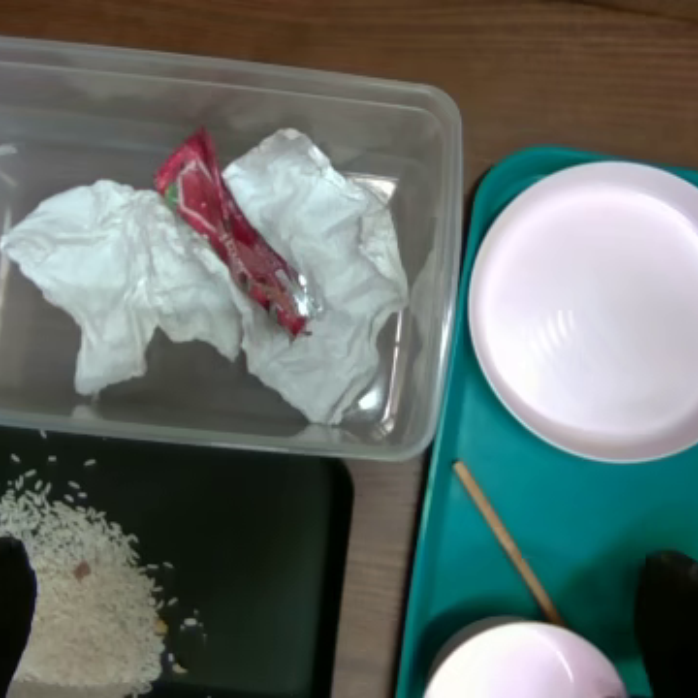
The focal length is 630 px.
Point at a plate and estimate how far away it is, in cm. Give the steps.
Pixel: (617, 291)
Opposite edges: (618, 163), (618, 462)
Size in the image = 462 - 163 = 299 px
Real size ≈ 18.9 cm
Distance from the camera = focal length · real size / size in the image = 630 · 18.9 / 299 = 39.8 cm
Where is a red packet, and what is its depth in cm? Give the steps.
Pixel: (190, 185)
Opposite edges: (175, 152), (297, 334)
Size in the image = √((297 - 175)² + (334 - 152)²) = 219 px
Real size ≈ 12.7 cm
Distance from the camera = focal length · real size / size in the image = 630 · 12.7 / 219 = 36.5 cm
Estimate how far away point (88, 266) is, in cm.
38.0
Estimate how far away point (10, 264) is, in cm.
40.0
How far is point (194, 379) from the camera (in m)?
0.398
